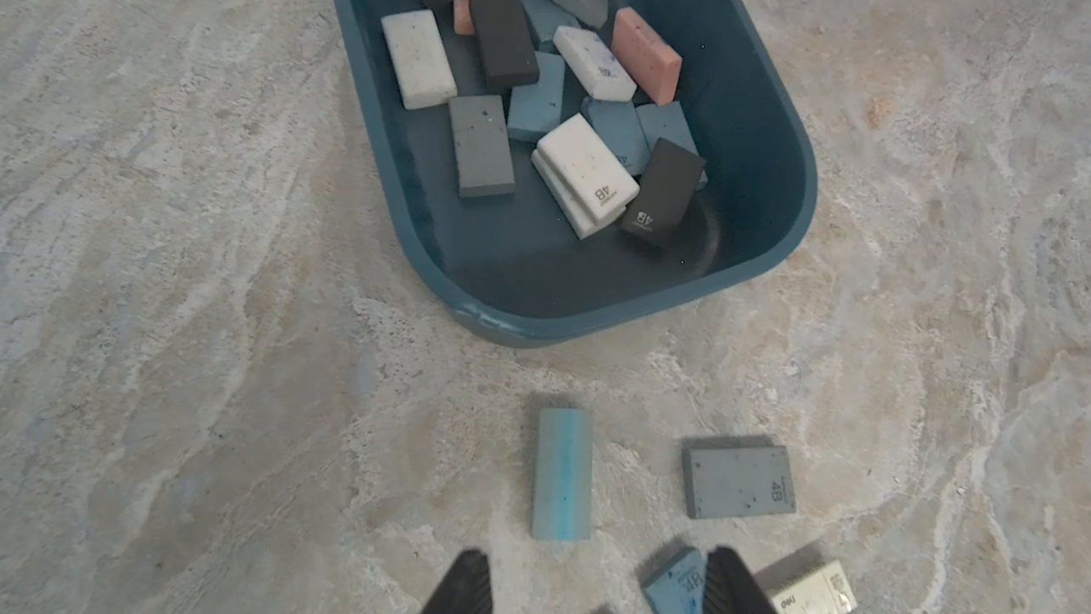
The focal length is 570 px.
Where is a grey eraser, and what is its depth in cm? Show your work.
Position in the image: (473, 113)
Endpoints: (475, 96), (488, 195)
Span in the image = √((488 - 475)² + (195 - 96)²) = 100 px
Physical span ≈ 4.6 cm
Depth = focal length · physical span / span in the image = 570 · 4.6 / 100 = 26.2 cm
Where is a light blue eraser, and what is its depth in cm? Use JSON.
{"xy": [564, 425], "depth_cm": 22.3}
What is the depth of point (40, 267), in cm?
21.4
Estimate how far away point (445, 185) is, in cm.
25.7
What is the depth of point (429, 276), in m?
0.18
